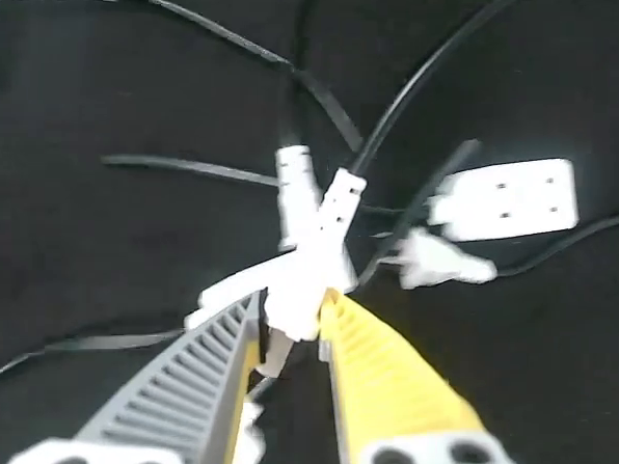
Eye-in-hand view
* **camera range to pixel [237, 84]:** 202 mm.
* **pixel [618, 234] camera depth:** 229 mm.
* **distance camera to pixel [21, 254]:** 177 mm.
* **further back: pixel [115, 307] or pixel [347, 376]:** Pixel [115, 307].
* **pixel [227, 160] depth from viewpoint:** 197 mm.
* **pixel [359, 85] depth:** 213 mm.
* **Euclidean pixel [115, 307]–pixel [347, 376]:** 119 mm.
